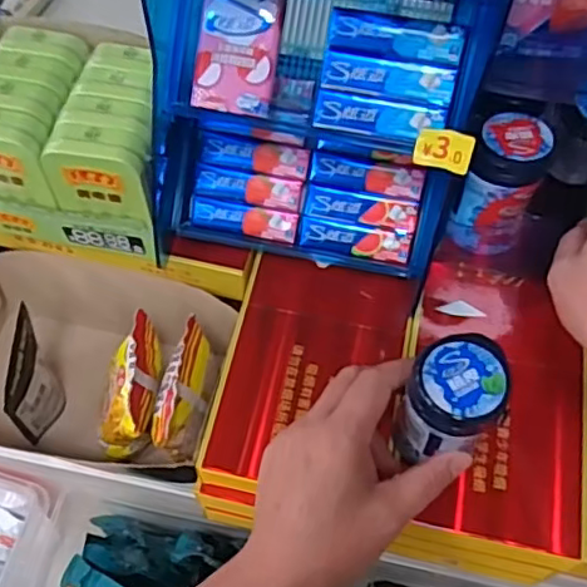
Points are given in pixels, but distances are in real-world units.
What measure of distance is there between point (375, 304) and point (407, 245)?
1.69 inches

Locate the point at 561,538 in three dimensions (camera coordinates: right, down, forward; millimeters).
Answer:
(142, 131, 373)

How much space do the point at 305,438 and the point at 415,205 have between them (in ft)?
0.571

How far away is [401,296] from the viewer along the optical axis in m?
0.461

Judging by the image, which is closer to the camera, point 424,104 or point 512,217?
point 424,104

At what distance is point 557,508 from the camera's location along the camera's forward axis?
382mm

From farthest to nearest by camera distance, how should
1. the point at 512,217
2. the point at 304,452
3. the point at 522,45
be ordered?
1. the point at 512,217
2. the point at 522,45
3. the point at 304,452

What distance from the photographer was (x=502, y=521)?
0.379m

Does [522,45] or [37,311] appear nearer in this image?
[522,45]

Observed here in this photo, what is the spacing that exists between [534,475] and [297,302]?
0.175 metres

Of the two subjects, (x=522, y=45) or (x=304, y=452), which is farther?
(x=522, y=45)

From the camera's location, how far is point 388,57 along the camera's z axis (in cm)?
37.9

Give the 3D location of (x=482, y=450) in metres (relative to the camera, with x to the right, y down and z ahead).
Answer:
(0.110, 0.092, 0.408)

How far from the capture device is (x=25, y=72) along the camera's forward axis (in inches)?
16.72

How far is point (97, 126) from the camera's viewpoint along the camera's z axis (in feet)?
1.303

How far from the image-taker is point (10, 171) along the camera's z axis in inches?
16.45

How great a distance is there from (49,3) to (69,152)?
0.449 metres

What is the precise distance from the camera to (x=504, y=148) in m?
0.408

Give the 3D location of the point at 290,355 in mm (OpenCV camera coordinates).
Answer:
(-2, 39, 436)

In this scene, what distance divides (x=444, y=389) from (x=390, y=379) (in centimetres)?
3.6

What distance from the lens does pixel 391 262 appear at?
1.506ft

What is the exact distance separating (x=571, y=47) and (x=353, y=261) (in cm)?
17.4

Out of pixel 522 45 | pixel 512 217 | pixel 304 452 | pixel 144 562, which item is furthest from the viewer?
pixel 144 562
